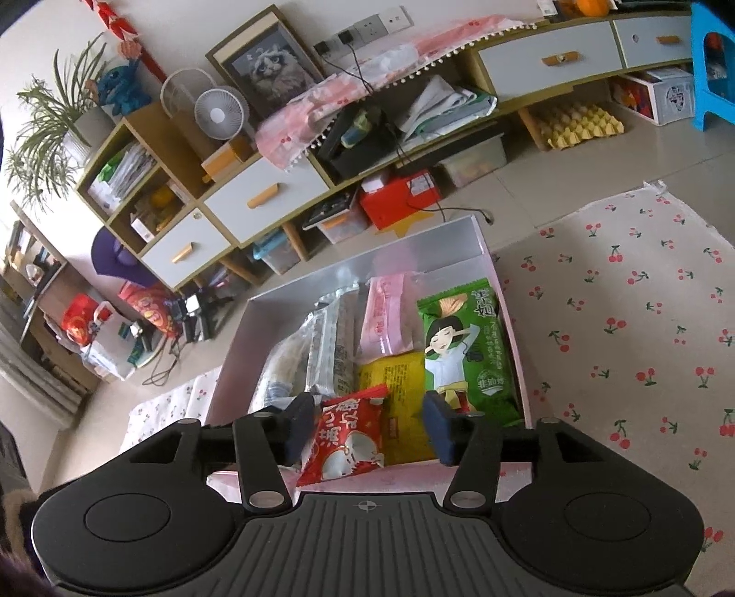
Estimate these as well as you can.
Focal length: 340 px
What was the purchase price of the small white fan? The photo cannot show that.
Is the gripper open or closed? It is open.
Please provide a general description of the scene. An open box containing several colourful packets sits on a surface covered with a cherry-patterned cloth, with a black gripper in the foreground. Behind it, a long low cabinet with white drawers stands against the wall, holding a framed picture, a small fan and a potted plant. Various boxes and containers are stored beneath the cabinet.
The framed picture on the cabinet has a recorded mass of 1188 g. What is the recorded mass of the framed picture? 1188 g
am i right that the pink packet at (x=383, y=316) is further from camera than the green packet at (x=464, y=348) Yes.
